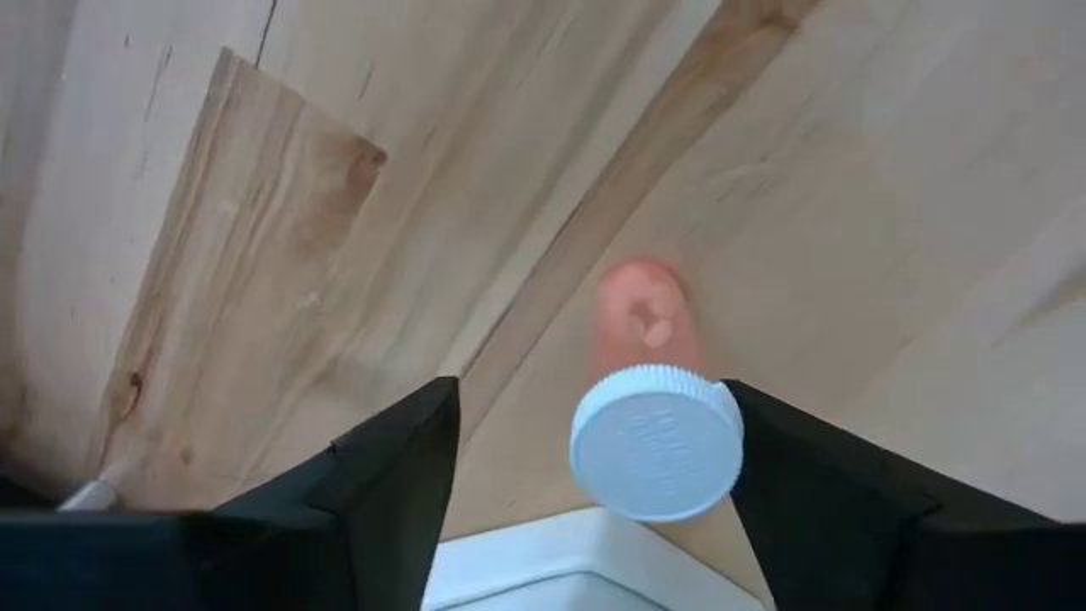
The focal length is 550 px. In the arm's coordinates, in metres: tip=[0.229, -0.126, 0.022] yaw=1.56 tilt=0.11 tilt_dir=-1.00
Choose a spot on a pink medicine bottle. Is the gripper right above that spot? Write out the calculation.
Pink medicine bottle: pixel (657, 445)
Going straight down, the gripper lands at: (598, 340)
Error right in the image ~ 0.008 m
Error up in the image ~ 0.012 m (measured parallel to the ground, though from here the point appears below the landing spot)
Image right, in the arm's axes = (cos(yaw), sin(yaw)) = (cos(1.56), sin(1.56)) = (0.011, 1.000)
Image up, in the arm's axes = (-sin(yaw), cos(yaw)) = (-1.000, 0.011)
Move = error right * image right + error up * image up = 0.008 * (0.011, 1.000) + 0.012 * (-1.000, 0.011) = (-0.012, 0.008) m
Target = tip + move = (0.229, -0.126) + (-0.012, 0.008) = (0.217, -0.118) m
Distance to move = sqrt((-0.012)**2 + 0.008**2) = 0.014 m
Lined up (within 0.02 m)? 0.014 < 0.02, so yes
